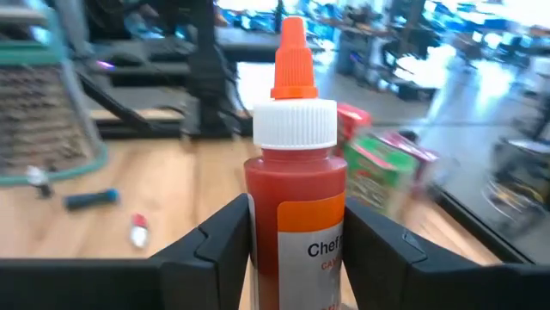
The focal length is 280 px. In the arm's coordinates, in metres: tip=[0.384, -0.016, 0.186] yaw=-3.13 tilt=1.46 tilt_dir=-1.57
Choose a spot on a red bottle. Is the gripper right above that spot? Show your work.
Red bottle: at (296, 186)
Spot straight below the gripper: (299, 204)
Error right in the picture ≈ -0.005 m
Error up in the picture ≈ -0.019 m, after correcting for the viewing angle (in raw pixels, the point is above the landing spot)
Picture right, in the arm's axes = (cos(yaw), sin(yaw)) = (cos(-3.13), sin(-3.13)) = (-1.000, -0.012)
Picture up, in the arm's axes = (-sin(yaw), cos(yaw)) = (0.012, -1.000)
Move = error right × picture right + error up × picture up = -0.005 × (-1.000, -0.012) + (-0.019) × (0.012, -1.000) = (0.005, 0.019) m
New position = tip + move = (0.384, -0.016) + (0.005, 0.019) = (0.389, 0.003) m
Distance to move = √(0.005² + 0.019²) = 0.01965 m
Lined up (within 0.02 m)? 0.01965 < 0.02, so yes
